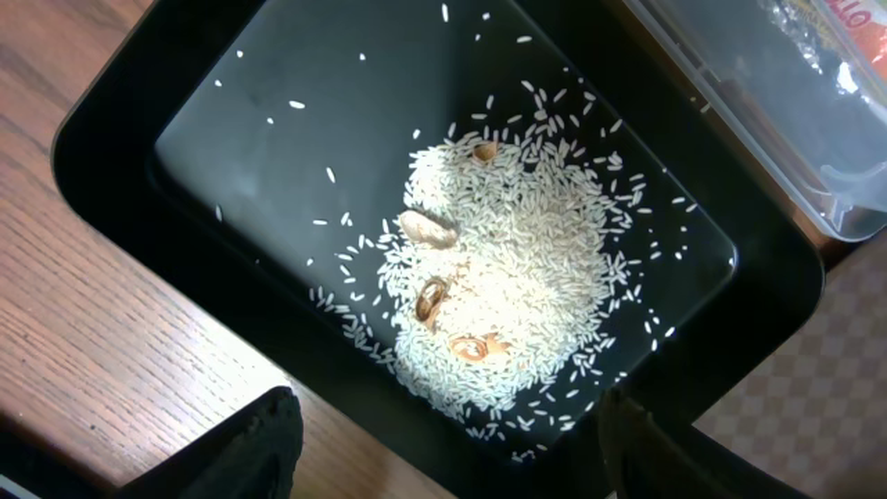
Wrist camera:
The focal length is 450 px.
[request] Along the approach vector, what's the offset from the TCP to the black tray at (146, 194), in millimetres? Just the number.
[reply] 117
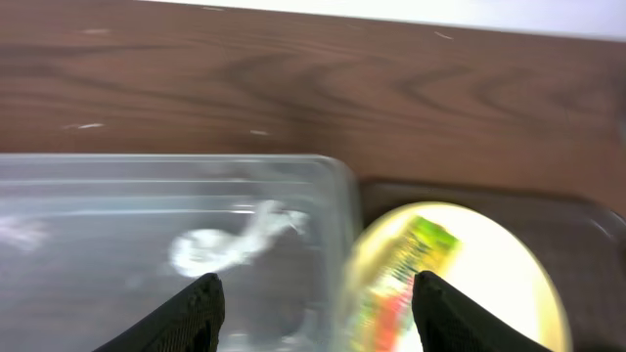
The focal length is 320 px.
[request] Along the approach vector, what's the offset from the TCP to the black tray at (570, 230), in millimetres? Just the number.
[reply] 189
